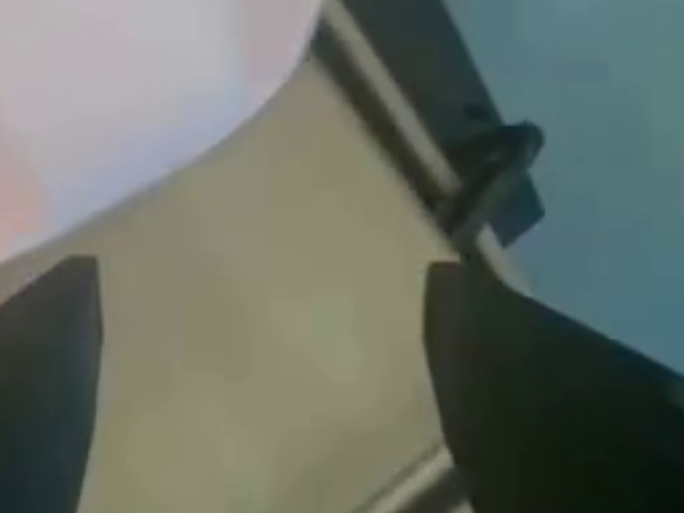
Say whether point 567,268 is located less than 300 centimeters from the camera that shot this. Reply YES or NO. YES
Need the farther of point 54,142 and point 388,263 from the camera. point 388,263
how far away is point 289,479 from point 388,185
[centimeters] approximately 15.5 centimeters
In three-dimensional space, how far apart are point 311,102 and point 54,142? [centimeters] approximately 22.2 centimeters
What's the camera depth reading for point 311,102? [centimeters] approximately 43.9 centimeters
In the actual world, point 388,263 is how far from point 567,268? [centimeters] approximately 113.2 centimeters
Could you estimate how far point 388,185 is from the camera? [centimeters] approximately 45.2 centimeters
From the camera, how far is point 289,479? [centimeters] approximately 43.7 centimeters
